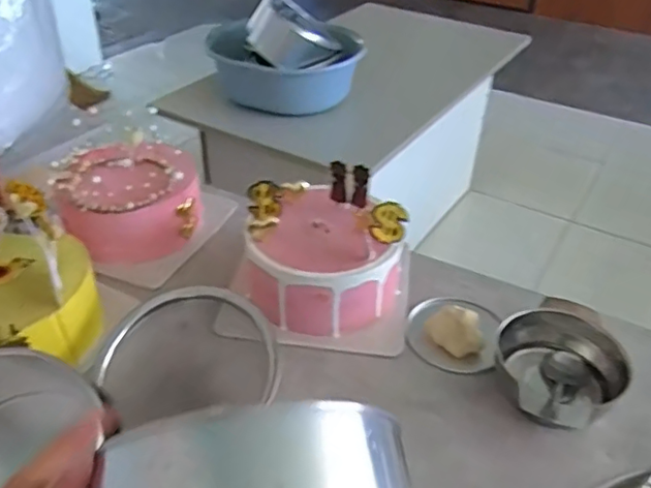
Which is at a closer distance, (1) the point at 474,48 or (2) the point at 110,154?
(2) the point at 110,154

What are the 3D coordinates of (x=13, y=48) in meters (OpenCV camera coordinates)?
(-0.477, -0.300, 0.930)

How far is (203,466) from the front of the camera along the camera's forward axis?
0.763 ft

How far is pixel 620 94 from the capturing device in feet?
8.591

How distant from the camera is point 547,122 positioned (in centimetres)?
210.7

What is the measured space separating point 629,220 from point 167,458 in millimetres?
1789

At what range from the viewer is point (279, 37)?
114.8cm

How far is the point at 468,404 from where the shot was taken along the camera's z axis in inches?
24.50

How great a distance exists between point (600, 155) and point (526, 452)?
5.461 ft

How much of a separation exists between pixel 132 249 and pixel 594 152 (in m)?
1.701

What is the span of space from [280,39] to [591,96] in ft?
6.467

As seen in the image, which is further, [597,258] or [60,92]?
[597,258]

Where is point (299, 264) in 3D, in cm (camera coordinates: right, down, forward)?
(-2.9, 2.2, 67.4)

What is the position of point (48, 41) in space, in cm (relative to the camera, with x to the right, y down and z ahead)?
(-46.9, -34.1, 102.6)

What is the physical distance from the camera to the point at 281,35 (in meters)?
1.148

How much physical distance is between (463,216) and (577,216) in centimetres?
33.8

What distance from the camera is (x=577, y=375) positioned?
2.056 ft

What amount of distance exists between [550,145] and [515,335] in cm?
163.9

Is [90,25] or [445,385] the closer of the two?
[445,385]

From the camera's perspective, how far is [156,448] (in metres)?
0.249

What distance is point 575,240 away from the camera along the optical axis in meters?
1.593

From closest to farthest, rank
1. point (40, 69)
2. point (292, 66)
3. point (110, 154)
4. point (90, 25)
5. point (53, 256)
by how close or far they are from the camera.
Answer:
point (53, 256)
point (110, 154)
point (40, 69)
point (292, 66)
point (90, 25)

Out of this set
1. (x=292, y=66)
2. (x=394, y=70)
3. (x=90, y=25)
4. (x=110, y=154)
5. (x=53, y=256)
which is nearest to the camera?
(x=53, y=256)
